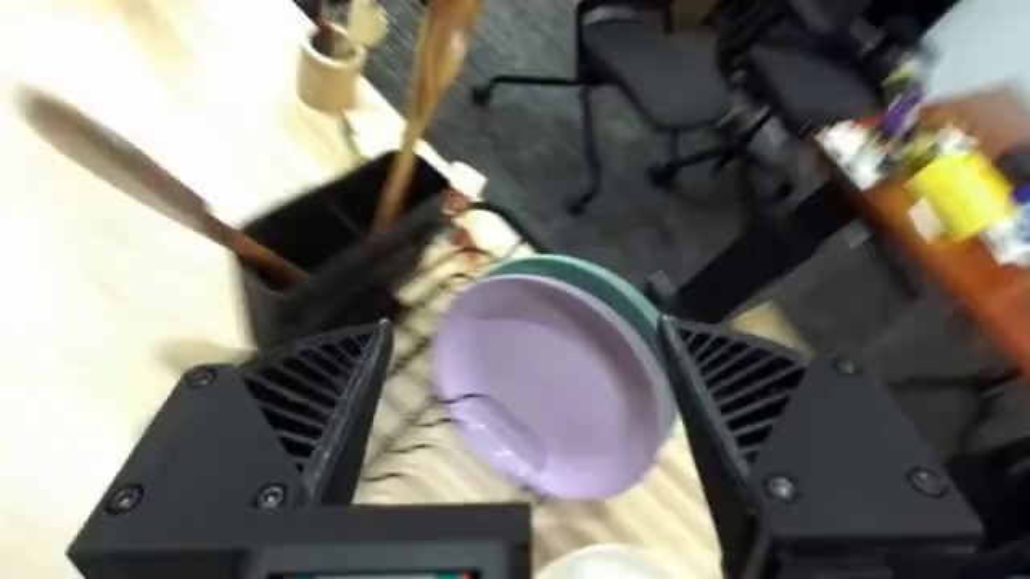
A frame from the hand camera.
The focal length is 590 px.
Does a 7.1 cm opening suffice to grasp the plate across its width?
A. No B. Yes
A.
